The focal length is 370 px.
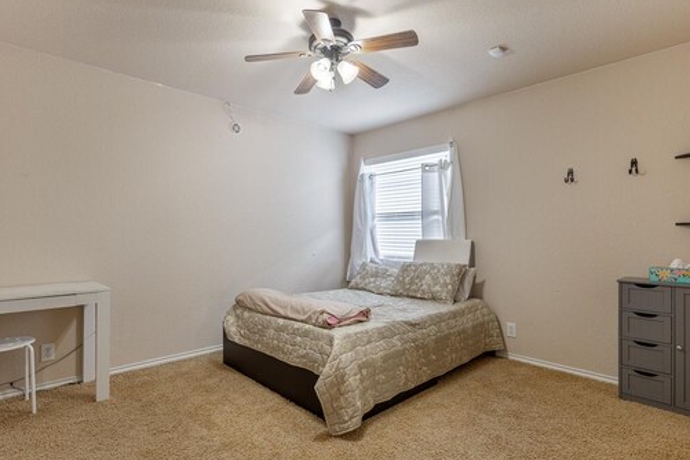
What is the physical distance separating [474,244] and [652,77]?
1.84m

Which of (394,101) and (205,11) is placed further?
(394,101)

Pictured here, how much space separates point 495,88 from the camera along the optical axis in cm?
353

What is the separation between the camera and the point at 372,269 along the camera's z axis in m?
4.22

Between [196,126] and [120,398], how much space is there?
238 centimetres

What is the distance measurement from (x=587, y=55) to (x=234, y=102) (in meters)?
3.01

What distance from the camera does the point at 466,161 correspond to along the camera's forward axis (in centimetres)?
393

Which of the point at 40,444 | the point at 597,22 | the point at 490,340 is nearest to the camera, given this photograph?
the point at 40,444

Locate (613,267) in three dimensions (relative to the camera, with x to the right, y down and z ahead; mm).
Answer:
(2077, 298, 3065)

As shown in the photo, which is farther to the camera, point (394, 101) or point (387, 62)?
point (394, 101)

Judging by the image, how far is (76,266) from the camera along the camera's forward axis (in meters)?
2.75

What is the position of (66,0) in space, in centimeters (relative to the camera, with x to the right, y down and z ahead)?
(-160, -132, 204)

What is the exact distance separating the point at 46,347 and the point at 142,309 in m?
0.71

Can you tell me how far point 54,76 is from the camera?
2658 mm

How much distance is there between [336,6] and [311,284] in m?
3.03

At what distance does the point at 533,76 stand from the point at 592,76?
1.38 feet

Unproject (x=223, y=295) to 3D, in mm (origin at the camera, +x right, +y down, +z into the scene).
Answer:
(-1228, 659, 3647)

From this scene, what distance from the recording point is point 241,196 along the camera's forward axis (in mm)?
3799

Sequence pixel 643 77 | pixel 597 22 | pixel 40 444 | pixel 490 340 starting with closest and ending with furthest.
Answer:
1. pixel 40 444
2. pixel 597 22
3. pixel 643 77
4. pixel 490 340

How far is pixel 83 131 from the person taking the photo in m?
2.80

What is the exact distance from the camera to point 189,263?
3406 millimetres

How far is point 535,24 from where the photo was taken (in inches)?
97.7

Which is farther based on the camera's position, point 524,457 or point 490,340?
point 490,340
